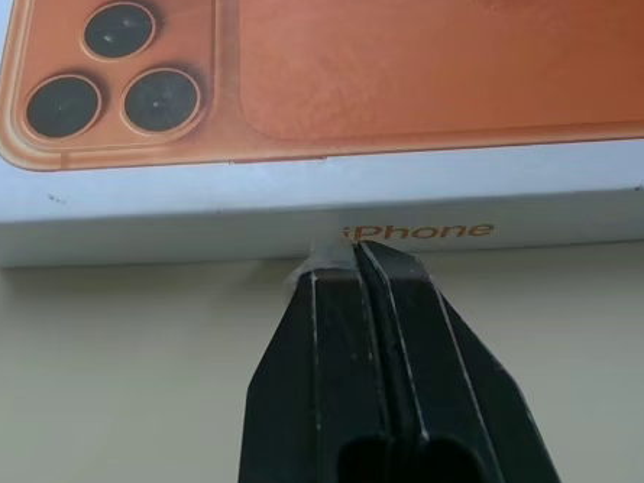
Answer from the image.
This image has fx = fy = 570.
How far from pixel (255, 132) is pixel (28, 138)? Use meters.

They're about 0.042 m apart.

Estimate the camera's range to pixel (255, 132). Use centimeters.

Approximately 10.0 cm.

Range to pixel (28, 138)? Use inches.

I'd say 4.0 in.

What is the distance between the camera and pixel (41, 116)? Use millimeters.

101 mm or so.

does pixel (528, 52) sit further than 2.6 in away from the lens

Yes.

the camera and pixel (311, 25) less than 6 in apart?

Yes.

